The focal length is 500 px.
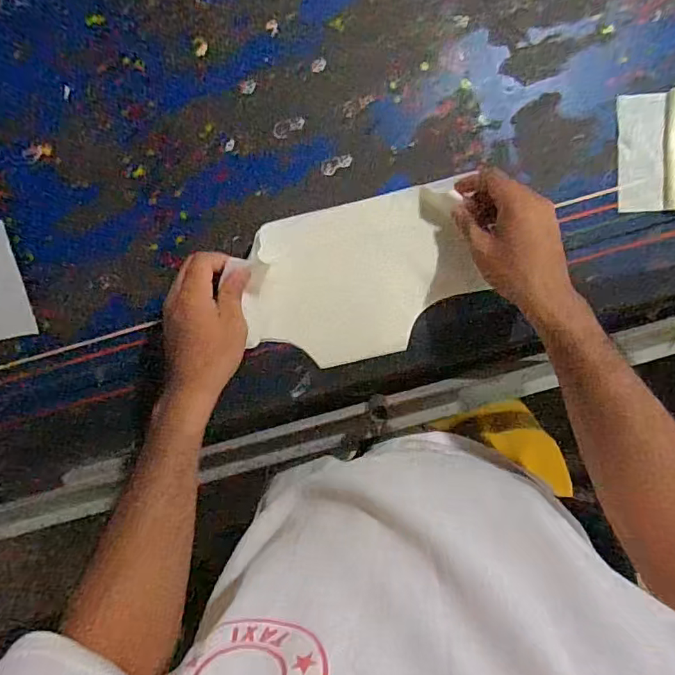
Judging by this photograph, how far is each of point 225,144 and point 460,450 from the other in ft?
1.41

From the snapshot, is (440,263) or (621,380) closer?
(621,380)

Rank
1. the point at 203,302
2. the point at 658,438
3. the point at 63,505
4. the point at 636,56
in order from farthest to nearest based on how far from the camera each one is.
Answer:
1. the point at 63,505
2. the point at 636,56
3. the point at 203,302
4. the point at 658,438

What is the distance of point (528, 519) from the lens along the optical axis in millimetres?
332

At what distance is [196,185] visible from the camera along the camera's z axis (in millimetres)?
536

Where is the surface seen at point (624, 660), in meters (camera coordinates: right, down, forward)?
(0.127, 0.143, 0.221)

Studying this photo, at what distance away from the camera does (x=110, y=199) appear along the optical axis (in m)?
0.54

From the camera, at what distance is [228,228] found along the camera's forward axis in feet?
1.76

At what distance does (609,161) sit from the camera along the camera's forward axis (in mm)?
523

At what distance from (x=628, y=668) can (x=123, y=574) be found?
1.131 feet

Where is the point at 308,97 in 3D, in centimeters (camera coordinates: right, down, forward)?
(-3.1, -25.2, 52.4)

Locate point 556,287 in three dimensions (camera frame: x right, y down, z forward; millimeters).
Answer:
(184, -42, 420)

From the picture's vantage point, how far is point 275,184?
53.6 centimetres

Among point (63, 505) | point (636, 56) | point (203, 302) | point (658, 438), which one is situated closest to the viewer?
point (658, 438)

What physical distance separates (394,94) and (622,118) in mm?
235

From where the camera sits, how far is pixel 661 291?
1.788 ft

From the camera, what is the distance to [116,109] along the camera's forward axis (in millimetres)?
530

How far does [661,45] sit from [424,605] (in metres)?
0.57

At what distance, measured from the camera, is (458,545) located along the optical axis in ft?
1.00

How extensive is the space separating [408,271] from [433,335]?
0.254ft

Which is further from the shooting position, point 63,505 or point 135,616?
point 63,505

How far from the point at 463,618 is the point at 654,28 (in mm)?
576

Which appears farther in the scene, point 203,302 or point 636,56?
point 636,56
